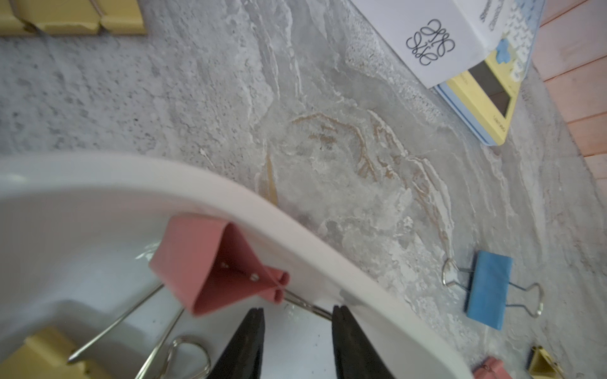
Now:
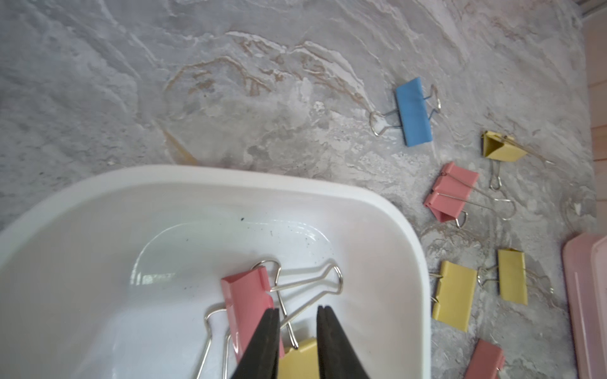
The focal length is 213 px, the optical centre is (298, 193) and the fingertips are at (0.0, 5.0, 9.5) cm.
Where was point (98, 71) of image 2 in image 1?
[249, 70]
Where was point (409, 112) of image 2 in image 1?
[486, 284]
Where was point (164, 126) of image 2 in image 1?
[271, 151]
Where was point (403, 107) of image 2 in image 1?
[480, 274]
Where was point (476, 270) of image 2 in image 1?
out of view
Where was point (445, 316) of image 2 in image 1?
out of view
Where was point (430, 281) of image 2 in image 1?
out of view
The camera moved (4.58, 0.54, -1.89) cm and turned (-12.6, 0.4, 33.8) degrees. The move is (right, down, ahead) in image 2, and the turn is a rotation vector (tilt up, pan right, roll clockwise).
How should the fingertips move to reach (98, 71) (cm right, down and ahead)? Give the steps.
In image 1: (249, 70)
Lens distortion: small, but non-square pixels can throw off triangulation
Depth ≈ 11.1 cm
Right of the camera ≈ -10.4 cm
Down from the camera ≈ -6.0 cm
Offset = (right, down, depth) − fingertips = (-10.4, -6.0, 11.1) − (0.0, 5.0, 9.5) = (-10.4, -11.0, 1.6) cm
Would the fingertips close on that exact spot? no
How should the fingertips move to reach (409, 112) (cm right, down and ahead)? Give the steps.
In image 1: (486, 284)
Lens distortion: small
With the camera's turn undone = (486, 284) rotated by (12.6, -0.4, -33.8) degrees = (487, 120)
Shift in x = 487 − 409 = 78 px
Pixels from centre = 487 − 298 = 189 px
Depth = (focal length × move right − pixels from centre × move ahead) / shift = (213 × 4.58 − 189 × (-1.89)) / 78 = (975.54 − (-357.21)) / 78 = 1332.75 / 78 = 17.1 cm
Right of the camera ≈ 9.0 cm
Down from the camera ≈ -6.2 cm
Offset = (right, down, depth) − fingertips = (9.0, -6.2, 17.1) − (0.0, 5.0, 9.5) = (9.0, -11.2, 7.6) cm
Would the fingertips close on that exact spot? no
